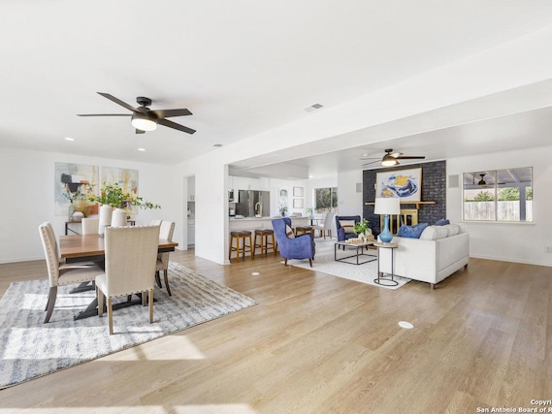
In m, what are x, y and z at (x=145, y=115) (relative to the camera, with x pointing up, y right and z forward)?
(1.00, -1.43, 2.70)

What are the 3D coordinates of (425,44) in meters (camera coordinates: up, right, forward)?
(1.29, 1.18, 2.00)

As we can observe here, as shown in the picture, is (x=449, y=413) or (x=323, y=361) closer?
(x=449, y=413)

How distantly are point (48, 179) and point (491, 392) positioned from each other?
26.0 ft

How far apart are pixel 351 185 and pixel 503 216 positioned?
3.94 meters

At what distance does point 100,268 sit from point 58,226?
4124 millimetres

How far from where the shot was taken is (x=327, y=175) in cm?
973

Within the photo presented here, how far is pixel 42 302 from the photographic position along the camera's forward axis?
10.0 feet

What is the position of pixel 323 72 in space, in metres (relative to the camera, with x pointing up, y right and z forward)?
(1.30, 0.45, 2.41)

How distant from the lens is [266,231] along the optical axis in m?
6.20

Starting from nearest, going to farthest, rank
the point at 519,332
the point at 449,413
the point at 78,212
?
the point at 449,413 < the point at 519,332 < the point at 78,212

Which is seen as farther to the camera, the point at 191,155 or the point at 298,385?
the point at 191,155

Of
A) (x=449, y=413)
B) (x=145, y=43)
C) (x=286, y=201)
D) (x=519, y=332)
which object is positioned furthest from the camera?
(x=286, y=201)

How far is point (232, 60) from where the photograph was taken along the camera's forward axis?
2.20 meters

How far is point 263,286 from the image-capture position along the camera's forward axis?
3790 mm

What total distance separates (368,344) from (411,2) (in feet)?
8.46

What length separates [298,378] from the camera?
5.79 ft

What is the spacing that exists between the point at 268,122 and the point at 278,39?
6.16 feet

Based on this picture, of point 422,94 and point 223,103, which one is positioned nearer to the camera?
point 422,94

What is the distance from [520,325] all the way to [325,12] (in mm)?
3399

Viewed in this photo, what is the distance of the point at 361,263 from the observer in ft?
17.5

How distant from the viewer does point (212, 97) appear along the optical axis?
2912 mm

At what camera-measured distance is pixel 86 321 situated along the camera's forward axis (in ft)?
8.41
